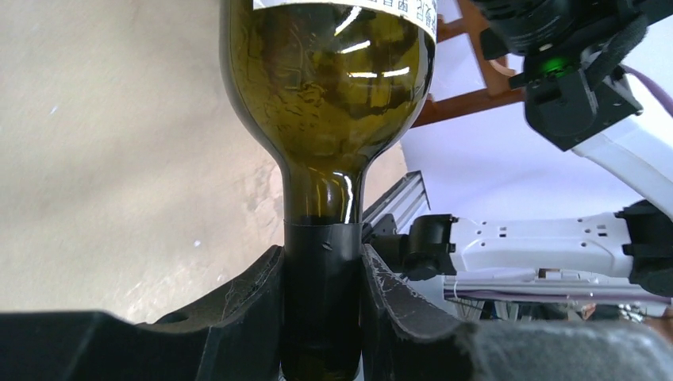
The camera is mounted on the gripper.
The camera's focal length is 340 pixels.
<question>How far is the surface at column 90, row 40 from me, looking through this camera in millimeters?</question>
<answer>271 mm.</answer>
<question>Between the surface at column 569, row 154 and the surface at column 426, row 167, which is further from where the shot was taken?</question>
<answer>The surface at column 426, row 167.</answer>
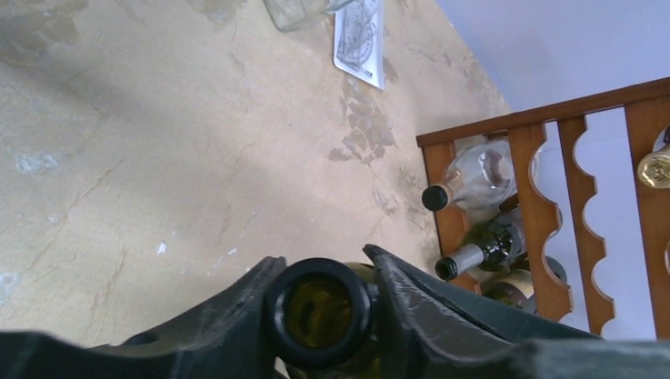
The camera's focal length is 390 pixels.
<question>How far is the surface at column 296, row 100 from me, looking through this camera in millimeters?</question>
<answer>372 mm.</answer>
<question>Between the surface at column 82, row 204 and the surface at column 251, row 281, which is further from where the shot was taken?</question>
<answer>The surface at column 82, row 204.</answer>
